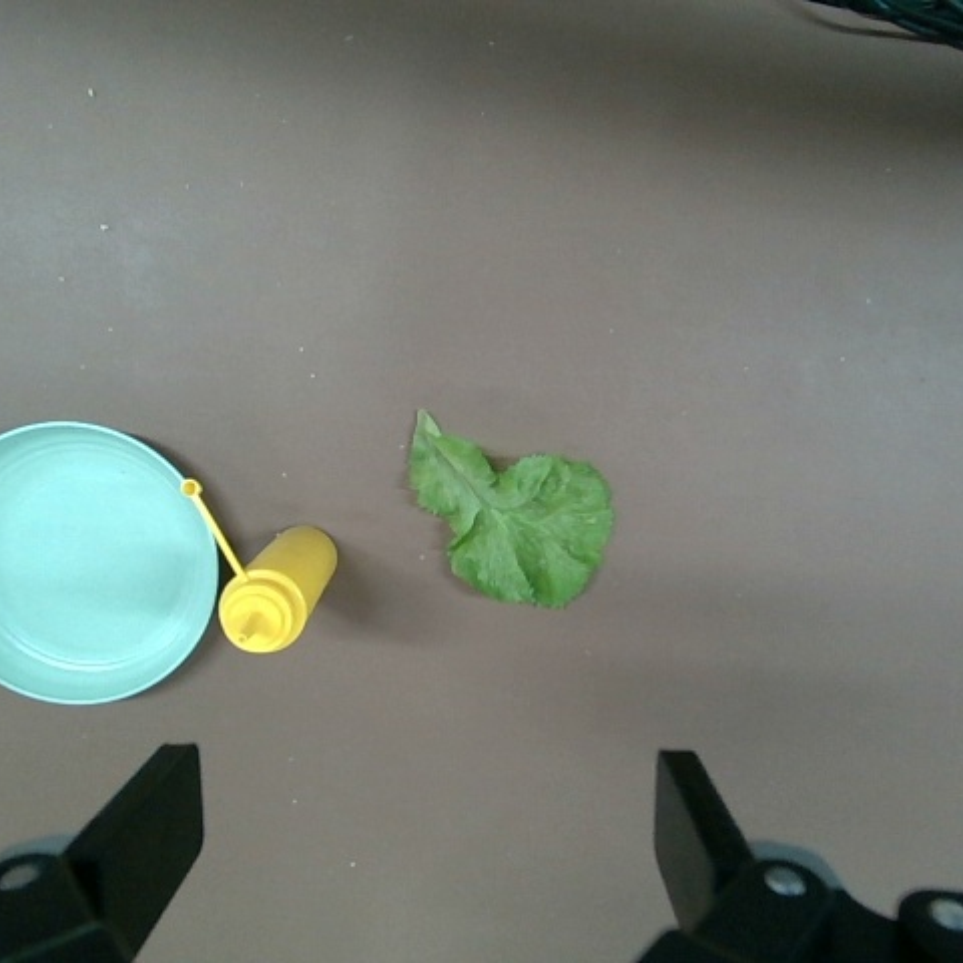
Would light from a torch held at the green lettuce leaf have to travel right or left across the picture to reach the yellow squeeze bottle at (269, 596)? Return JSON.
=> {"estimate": "left"}
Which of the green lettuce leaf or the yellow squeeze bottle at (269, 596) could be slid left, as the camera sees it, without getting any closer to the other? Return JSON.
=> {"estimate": "the yellow squeeze bottle"}
